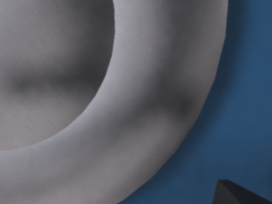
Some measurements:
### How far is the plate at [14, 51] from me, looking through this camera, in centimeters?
15.0 centimeters

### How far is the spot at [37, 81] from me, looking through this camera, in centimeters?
15.7 centimeters

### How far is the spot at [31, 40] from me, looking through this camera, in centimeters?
15.0 centimeters

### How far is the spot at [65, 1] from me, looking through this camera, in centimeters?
14.7 centimeters

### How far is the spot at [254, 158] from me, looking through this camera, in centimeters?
19.9 centimeters

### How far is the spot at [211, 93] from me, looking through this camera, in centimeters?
18.0 centimeters

